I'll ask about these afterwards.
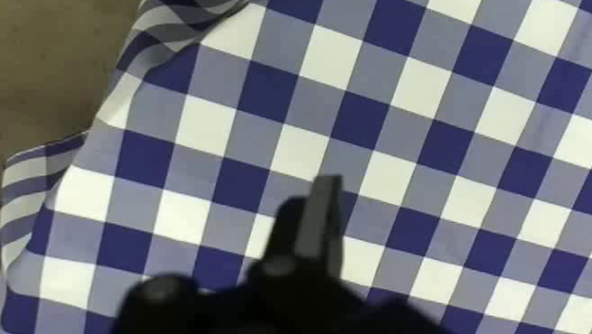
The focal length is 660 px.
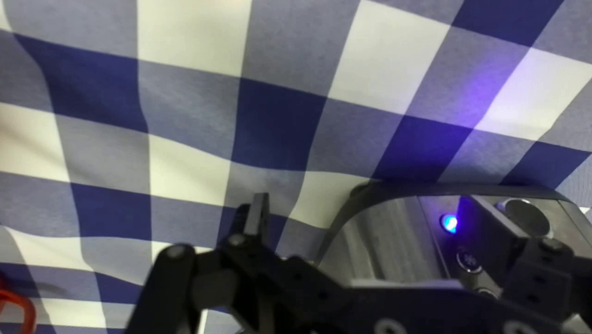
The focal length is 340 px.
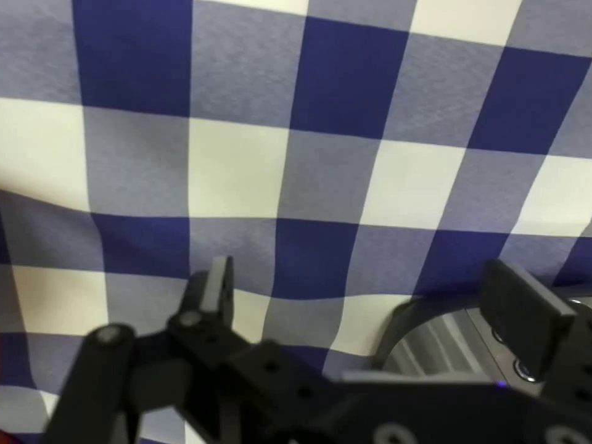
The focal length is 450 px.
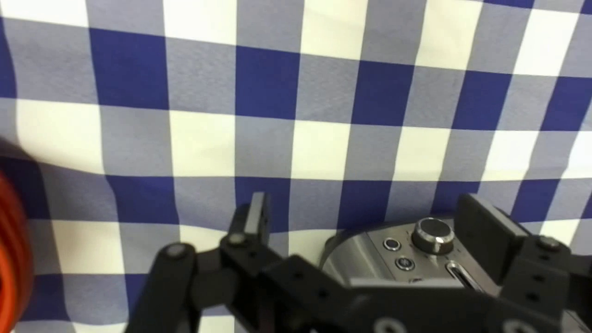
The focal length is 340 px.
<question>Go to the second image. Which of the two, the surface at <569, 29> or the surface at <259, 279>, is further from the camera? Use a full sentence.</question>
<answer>Comparing the surface at <569, 29> with the surface at <259, 279>, the object at greater depth is the surface at <569, 29>.</answer>
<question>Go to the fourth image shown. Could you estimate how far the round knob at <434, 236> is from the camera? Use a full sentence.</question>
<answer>Measured from the camera, the round knob at <434, 236> is 22.0 cm away.</answer>
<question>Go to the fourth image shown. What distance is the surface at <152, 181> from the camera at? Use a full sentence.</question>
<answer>Along the camera's viewing axis, the surface at <152, 181> is 22.8 cm out.</answer>
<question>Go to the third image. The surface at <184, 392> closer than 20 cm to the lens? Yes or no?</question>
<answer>yes</answer>
